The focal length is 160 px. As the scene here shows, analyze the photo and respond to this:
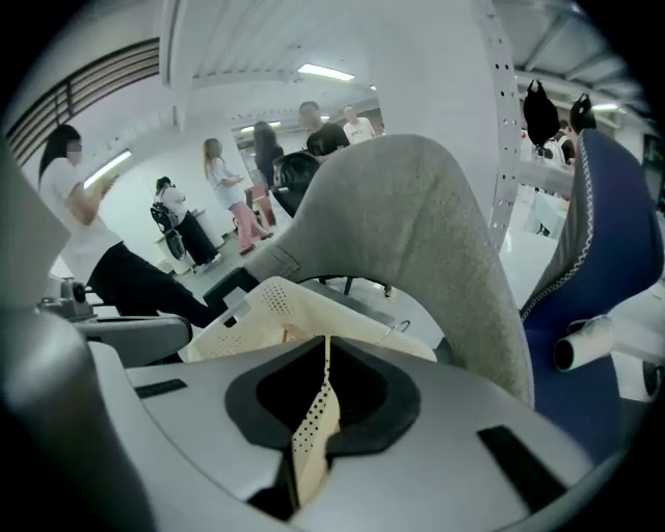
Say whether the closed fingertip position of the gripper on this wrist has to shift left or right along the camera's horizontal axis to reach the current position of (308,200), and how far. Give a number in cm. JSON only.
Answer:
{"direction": "left", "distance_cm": 4.2}

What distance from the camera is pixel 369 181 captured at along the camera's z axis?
0.243 metres

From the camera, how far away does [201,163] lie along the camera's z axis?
2.242m

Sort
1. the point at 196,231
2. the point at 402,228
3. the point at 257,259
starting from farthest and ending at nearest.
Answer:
the point at 196,231
the point at 257,259
the point at 402,228

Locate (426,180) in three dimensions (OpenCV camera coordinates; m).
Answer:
(0.122, -0.105, 0.170)

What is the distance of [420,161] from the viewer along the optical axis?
0.557 ft

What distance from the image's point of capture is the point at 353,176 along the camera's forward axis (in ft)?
0.844

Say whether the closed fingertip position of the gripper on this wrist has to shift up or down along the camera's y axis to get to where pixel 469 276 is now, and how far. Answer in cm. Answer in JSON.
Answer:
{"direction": "up", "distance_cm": 3.7}

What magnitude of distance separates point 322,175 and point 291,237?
0.148 metres

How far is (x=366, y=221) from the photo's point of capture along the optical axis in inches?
10.98

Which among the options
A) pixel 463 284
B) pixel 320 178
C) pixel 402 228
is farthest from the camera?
pixel 320 178

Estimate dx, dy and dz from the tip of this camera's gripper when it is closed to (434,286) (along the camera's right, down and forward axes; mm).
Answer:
(155, -18, 92)

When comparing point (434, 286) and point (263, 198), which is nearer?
point (434, 286)

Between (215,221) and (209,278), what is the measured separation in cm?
150.3

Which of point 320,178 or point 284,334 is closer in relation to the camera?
point 320,178

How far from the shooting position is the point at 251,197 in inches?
100.64

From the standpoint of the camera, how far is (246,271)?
0.343 metres

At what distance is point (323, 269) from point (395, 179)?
245 mm

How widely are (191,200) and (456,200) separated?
3736mm

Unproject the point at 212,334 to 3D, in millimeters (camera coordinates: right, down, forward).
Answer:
(-248, 151, 265)

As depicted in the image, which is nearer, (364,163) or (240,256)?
(364,163)

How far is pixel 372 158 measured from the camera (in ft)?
0.740

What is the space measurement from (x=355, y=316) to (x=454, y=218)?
0.582 feet

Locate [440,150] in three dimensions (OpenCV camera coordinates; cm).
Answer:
(13.3, -13.6, 14.4)

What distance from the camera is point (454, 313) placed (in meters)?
0.166

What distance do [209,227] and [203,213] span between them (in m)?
0.275

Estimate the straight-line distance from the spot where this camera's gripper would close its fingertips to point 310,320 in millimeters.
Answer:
262
